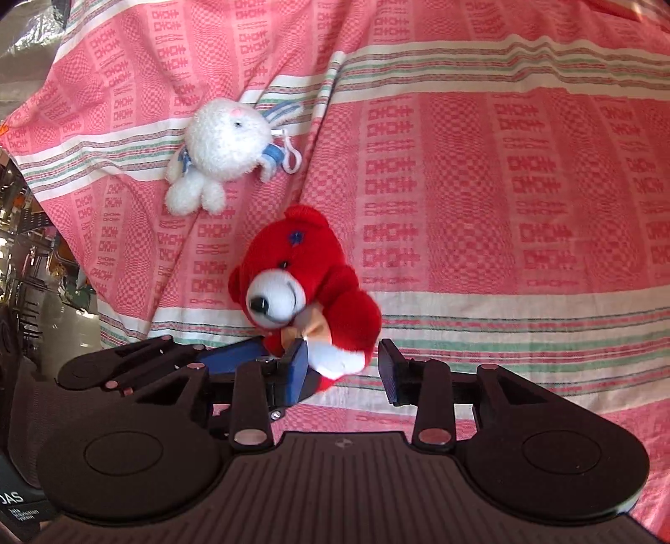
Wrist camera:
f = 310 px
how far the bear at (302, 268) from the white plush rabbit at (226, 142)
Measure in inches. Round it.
Somewhere around 6 inches.

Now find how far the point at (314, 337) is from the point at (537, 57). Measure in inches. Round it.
About 12 inches, straight-line.

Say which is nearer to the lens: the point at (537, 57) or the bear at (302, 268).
The bear at (302, 268) is nearer the lens.

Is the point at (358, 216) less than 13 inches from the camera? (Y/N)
Y

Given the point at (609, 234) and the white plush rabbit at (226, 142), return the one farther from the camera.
Farther: the white plush rabbit at (226, 142)

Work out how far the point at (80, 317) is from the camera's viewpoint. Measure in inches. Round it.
Looks like 85 inches.

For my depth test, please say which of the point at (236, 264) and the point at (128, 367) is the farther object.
It would be the point at (236, 264).

